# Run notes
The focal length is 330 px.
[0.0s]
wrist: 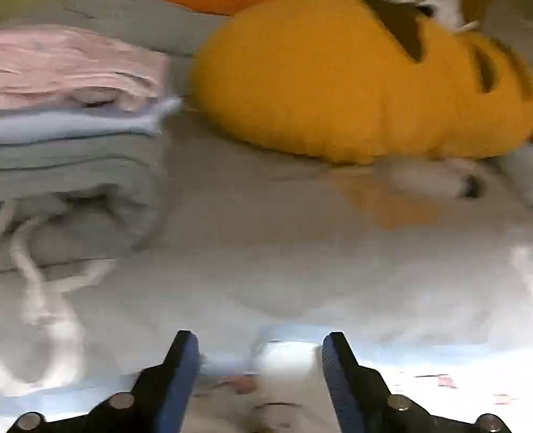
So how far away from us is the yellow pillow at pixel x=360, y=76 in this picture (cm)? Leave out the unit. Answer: 28.9
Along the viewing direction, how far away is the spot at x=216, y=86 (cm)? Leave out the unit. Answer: 29.1
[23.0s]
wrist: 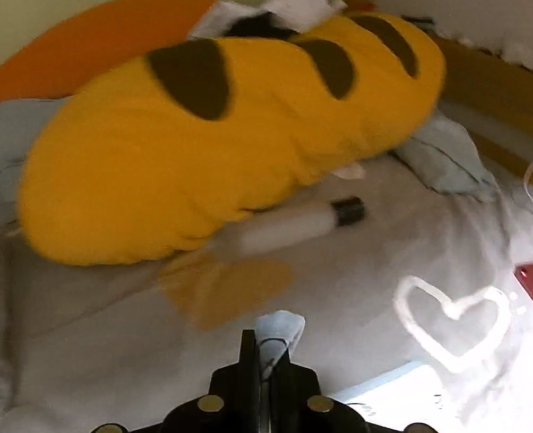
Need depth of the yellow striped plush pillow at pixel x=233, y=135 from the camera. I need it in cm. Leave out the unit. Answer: 30.8
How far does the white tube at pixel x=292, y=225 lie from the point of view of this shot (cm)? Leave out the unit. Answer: 36.8
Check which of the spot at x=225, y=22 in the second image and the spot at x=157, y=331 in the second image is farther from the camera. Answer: spot at x=225, y=22 in the second image
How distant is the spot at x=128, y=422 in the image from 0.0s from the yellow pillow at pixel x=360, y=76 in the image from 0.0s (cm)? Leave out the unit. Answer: 32.0
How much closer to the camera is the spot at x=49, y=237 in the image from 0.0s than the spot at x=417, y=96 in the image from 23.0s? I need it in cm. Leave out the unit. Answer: 28.4
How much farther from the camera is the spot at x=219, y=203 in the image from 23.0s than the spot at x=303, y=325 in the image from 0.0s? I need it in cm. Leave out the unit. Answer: 14.3
